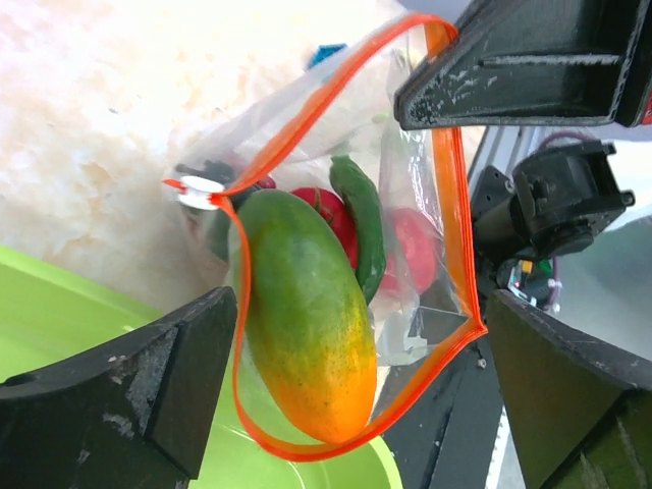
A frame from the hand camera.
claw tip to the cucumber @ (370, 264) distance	5 cm
